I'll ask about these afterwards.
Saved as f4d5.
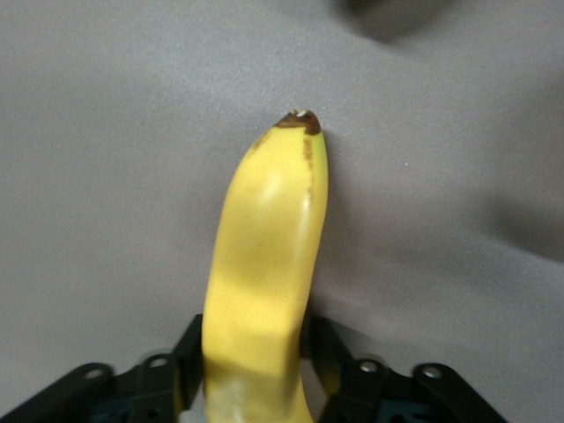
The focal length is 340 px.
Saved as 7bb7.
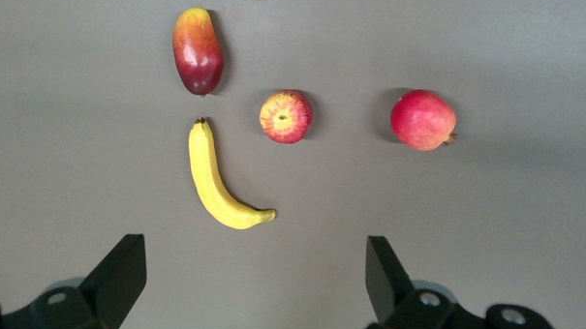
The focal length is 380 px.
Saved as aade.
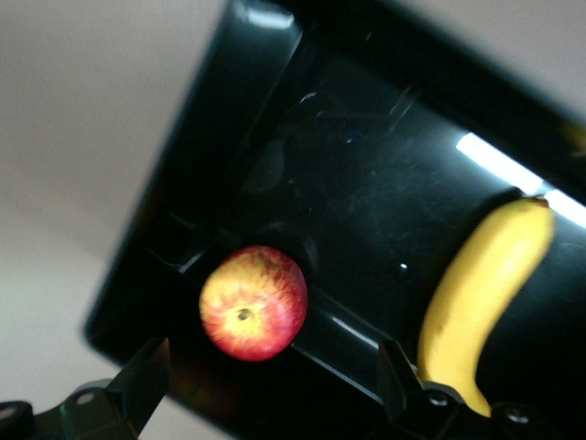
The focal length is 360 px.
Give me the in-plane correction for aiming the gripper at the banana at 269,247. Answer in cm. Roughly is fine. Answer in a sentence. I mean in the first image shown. 0cm right and 5cm up should do it.
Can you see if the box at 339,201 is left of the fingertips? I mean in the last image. no
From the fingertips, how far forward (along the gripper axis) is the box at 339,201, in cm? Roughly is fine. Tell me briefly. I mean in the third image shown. About 10cm.
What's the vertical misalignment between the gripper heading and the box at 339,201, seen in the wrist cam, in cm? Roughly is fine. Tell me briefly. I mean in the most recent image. Around 7cm up, I think.
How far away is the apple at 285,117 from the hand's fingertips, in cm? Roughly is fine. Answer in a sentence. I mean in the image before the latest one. The gap is 34cm.
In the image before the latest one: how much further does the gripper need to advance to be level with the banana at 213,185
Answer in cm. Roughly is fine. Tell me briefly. The banana at 213,185: 40cm.
